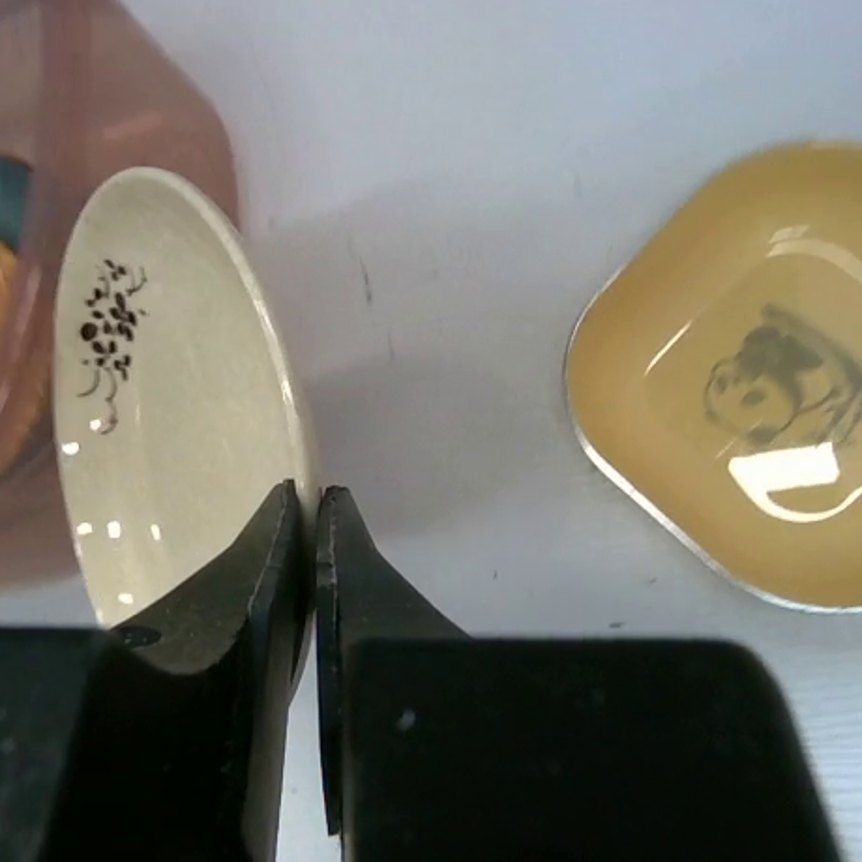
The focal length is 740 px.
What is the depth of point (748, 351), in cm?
26.6
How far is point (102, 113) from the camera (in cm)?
26.6
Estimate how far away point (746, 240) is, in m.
0.260
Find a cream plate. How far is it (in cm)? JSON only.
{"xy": [182, 422], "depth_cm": 20.7}
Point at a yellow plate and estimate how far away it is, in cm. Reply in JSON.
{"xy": [757, 364], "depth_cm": 26.6}
